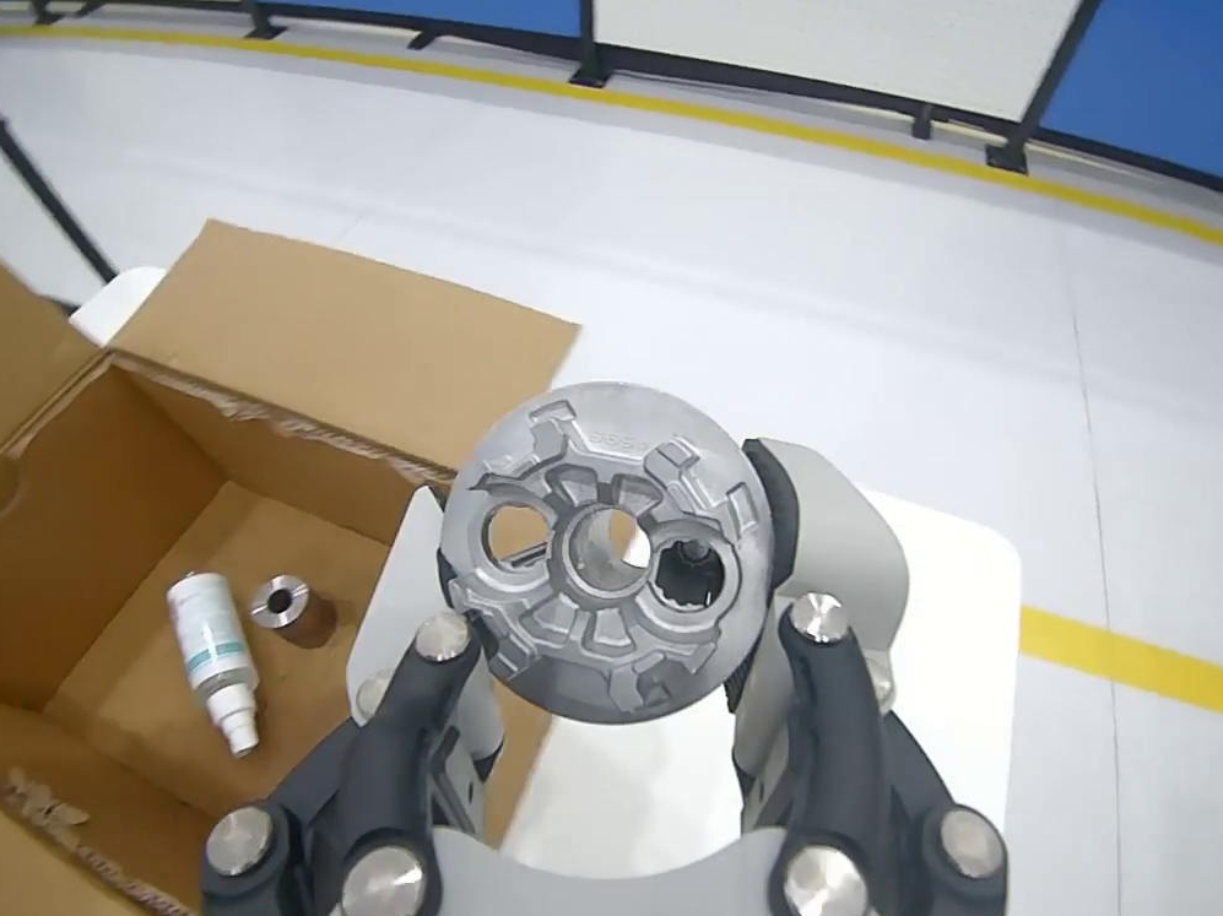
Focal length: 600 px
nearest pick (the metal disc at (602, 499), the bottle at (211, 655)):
metal disc
